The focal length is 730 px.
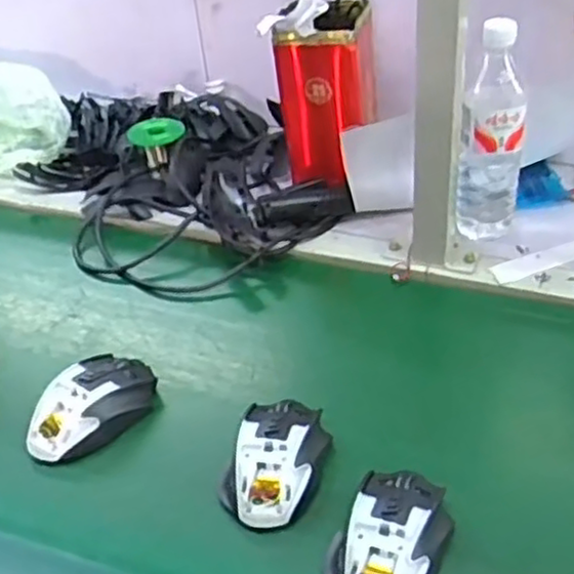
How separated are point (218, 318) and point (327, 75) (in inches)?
12.16

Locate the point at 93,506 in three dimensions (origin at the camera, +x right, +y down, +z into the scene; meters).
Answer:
(-0.148, 0.170, 0.573)

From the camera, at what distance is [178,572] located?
50.9 centimetres

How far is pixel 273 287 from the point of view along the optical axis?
2.620 ft

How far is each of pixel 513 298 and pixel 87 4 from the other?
0.77 m

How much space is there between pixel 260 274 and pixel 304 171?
148 millimetres

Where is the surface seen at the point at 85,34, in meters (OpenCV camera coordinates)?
(-0.296, -0.374, 1.144)

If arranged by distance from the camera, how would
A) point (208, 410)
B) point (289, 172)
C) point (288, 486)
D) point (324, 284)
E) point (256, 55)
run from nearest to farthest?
point (288, 486), point (208, 410), point (324, 284), point (289, 172), point (256, 55)

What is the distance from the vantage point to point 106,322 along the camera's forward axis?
29.76 inches

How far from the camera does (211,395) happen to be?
66.4 cm

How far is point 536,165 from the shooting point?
3.093 feet

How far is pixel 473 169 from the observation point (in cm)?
76.0

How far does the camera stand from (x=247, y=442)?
1.837 feet

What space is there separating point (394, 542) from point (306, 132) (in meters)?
0.52

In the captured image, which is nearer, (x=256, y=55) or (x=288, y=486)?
(x=288, y=486)

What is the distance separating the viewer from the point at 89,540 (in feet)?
1.78

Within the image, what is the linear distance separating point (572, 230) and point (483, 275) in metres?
0.14

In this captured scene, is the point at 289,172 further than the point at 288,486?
Yes

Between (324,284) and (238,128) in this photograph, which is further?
(238,128)

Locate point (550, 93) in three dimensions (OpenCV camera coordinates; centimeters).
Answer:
(33.0, -24.1, 90.2)

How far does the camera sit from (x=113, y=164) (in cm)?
94.1

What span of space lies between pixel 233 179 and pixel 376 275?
20.1cm

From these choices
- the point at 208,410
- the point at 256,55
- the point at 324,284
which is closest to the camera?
the point at 208,410
